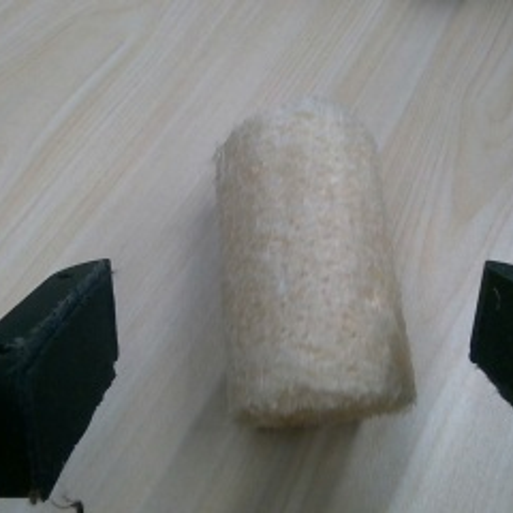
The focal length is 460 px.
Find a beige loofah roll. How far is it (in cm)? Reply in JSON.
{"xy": [319, 347], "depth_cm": 9.9}
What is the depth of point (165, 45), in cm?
20.3
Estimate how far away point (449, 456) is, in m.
0.135
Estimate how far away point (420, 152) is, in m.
0.181
